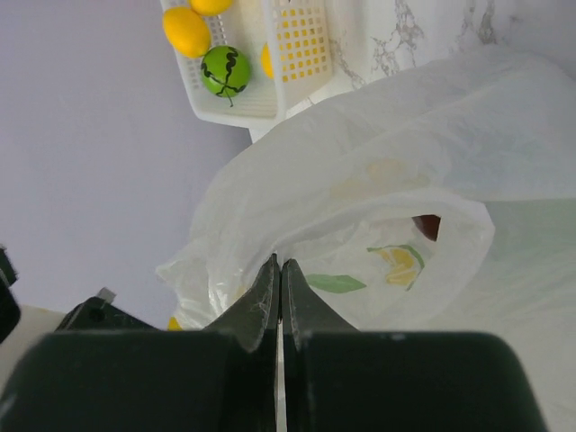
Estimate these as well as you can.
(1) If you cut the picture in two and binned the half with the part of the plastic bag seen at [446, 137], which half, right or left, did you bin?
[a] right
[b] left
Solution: [a]
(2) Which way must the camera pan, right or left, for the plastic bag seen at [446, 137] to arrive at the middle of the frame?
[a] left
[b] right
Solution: [b]
